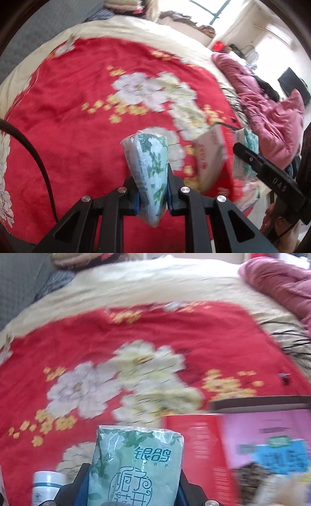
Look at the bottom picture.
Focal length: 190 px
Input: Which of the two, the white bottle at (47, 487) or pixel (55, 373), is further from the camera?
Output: Pixel (55, 373)
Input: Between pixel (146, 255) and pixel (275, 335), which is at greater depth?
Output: Pixel (146, 255)
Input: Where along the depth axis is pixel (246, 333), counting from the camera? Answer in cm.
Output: About 47.8 centimeters
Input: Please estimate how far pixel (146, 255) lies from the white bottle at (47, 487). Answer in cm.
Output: About 239.0 centimeters
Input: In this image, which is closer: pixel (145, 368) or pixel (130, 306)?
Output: Pixel (145, 368)
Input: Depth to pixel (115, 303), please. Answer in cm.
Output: About 68.6 centimeters
